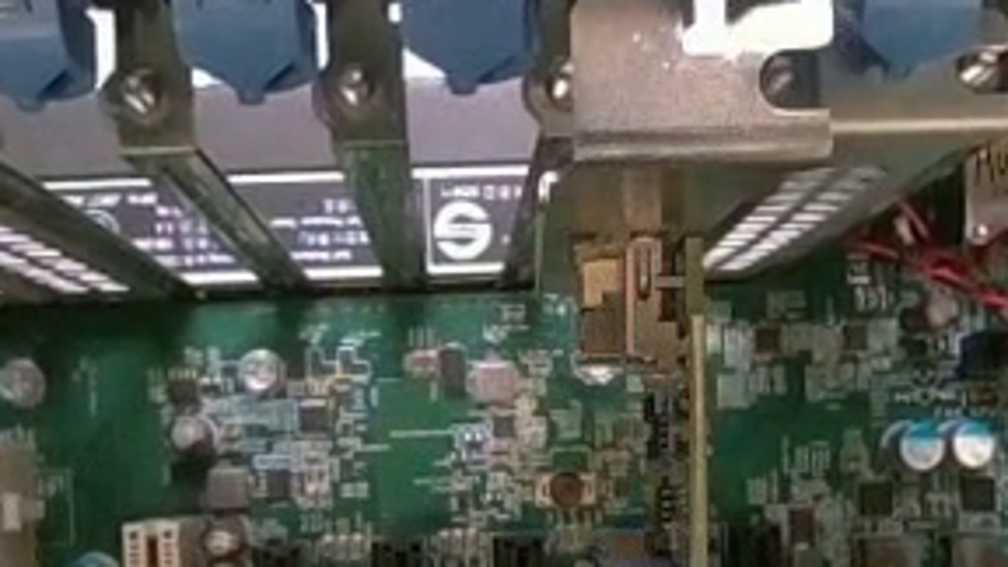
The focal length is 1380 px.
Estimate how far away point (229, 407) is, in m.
0.243
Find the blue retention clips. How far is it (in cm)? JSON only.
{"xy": [243, 5], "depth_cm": 11.9}
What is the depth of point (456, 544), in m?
0.244
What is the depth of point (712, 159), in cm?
13.3
